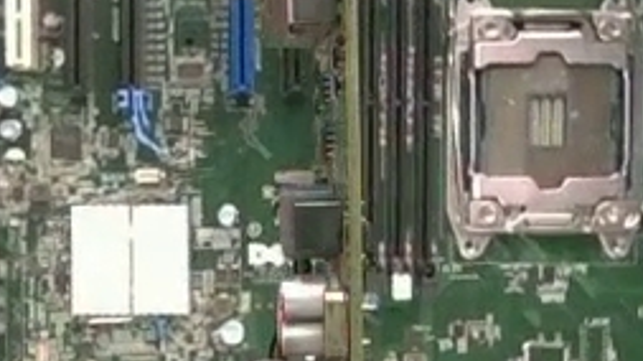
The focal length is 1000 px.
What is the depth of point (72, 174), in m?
0.381
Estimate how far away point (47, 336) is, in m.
0.384
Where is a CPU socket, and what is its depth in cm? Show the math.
Location: (545, 128)
Edge pixels: (547, 11), (547, 232)
Apparent size = 232 - 11 = 221 px
Actual size: about 8.3 cm
Distance from the camera = focal length * actual size / apparent size = 1000 * 8.3 / 221 = 37.6 cm
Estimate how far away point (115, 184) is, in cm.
38.1
